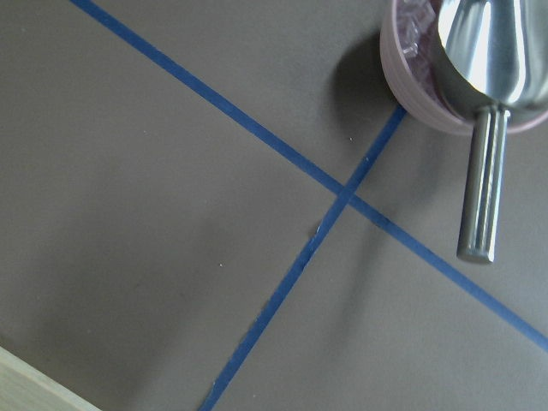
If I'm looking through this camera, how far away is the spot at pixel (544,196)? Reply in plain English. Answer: Its depth is about 359 mm.
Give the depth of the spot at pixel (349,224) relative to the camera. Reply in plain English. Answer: 329 mm or so.
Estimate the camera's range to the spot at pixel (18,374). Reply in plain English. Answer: 269 mm, roughly.
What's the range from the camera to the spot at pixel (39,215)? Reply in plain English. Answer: The camera is 292 mm from the spot at pixel (39,215).
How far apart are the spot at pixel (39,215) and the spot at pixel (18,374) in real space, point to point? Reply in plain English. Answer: About 111 mm apart.
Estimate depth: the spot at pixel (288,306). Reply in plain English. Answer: Around 317 mm.
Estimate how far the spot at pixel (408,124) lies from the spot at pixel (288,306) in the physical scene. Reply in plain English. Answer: 185 mm or so.
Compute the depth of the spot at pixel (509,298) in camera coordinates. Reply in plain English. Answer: About 348 mm.
